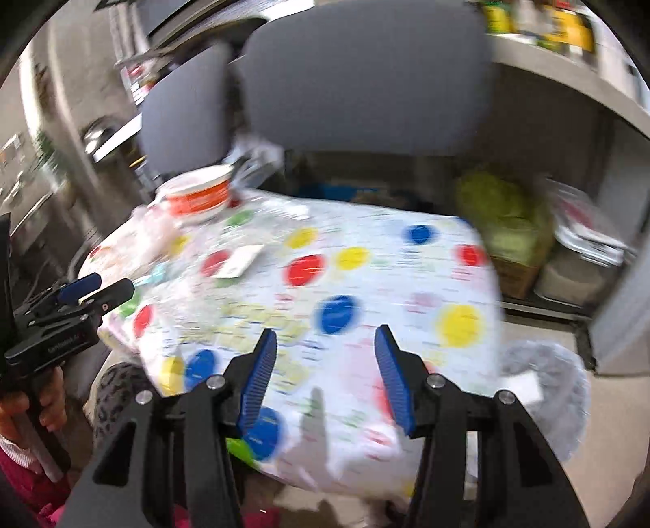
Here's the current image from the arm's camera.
[request] Give the pixel coordinates of the small white card.
[reply] (240, 262)
[request] Point to an orange-and-white bowl.
[reply] (199, 195)
